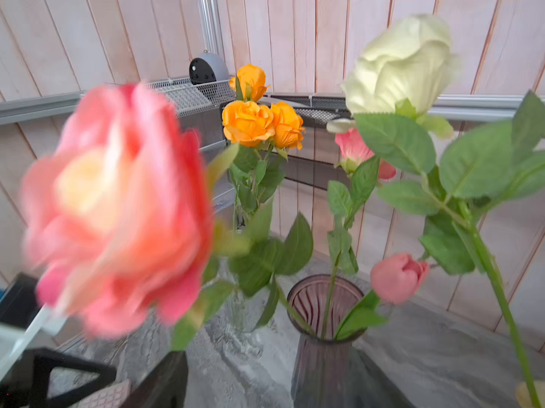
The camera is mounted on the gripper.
Question: quick check: the pink rose at (398, 274) left or right of the tool tip
1. left 2. right
Answer: 2. right

Question: What's the hand-relative offset to the purple vase?
1. right 6.7 cm, down 26.2 cm and forward 14.6 cm 2. left 6.7 cm, down 26.2 cm and forward 14.6 cm 3. left 6.7 cm, up 26.2 cm and forward 14.6 cm 4. right 6.7 cm, up 26.2 cm and forward 14.6 cm
Answer: 1. right 6.7 cm, down 26.2 cm and forward 14.6 cm

Question: How far back from the lens is the pink rose at (398, 274)?
1. 19.9 cm 2. 38.6 cm
Answer: 1. 19.9 cm

